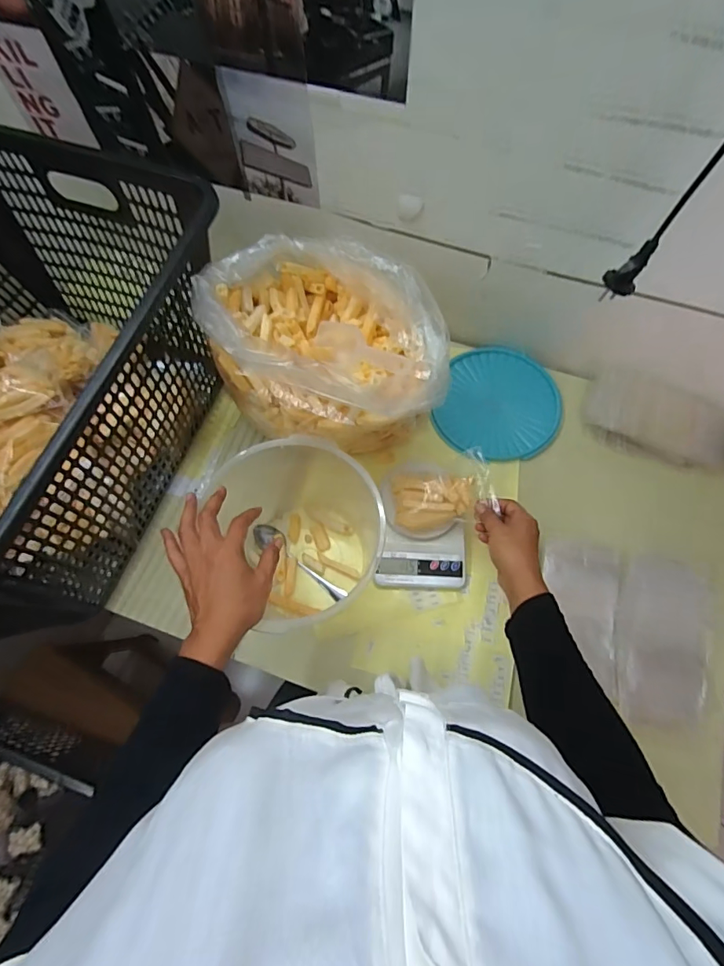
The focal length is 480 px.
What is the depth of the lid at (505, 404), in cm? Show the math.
Edges: (432, 412), (563, 412)
Physical size parallel to the image plane ≈ 21.6 cm
Size in pixels = 563 − 432 = 131 px
Depth = focal length × physical size ÷ size in pixels = 480 × 21.6 ÷ 131 = 79.1 cm
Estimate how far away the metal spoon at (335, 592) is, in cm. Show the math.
Edges: (255, 526), (338, 602)
Physical size parallel to the image plane ≈ 16.2 cm
Size in pixels = √((338 − 255)² + (602 − 526)²) = 113 px
Depth = focal length × physical size ÷ size in pixels = 480 × 16.2 ÷ 113 = 68.8 cm
